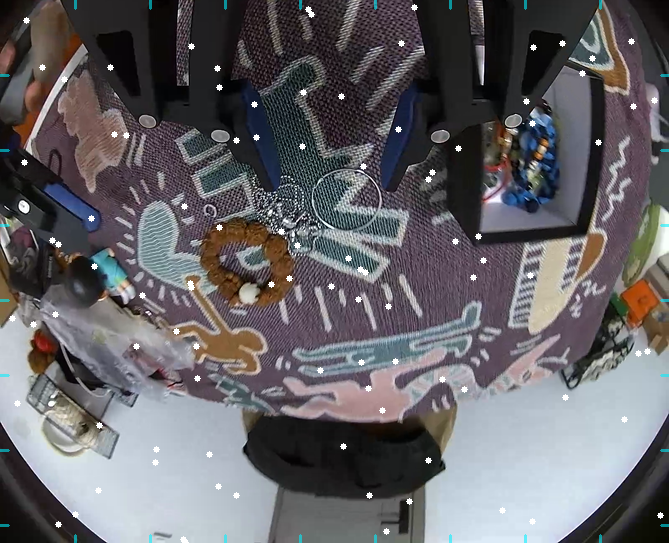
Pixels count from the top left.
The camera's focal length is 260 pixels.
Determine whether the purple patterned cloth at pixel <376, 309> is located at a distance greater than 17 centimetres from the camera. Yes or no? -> yes
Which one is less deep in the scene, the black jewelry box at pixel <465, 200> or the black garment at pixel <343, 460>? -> the black jewelry box
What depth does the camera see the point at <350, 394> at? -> 35.0 centimetres
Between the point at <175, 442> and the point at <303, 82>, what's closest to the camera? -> the point at <303, 82>
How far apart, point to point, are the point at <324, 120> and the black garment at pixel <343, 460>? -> 63.5 centimetres
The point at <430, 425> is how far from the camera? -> 43.3 centimetres
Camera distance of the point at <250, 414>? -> 51.2 centimetres
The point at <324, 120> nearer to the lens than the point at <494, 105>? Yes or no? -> no
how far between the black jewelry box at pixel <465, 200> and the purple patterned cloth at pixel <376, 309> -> 14.5 centimetres
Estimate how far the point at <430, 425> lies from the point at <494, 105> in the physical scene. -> 58.4 centimetres
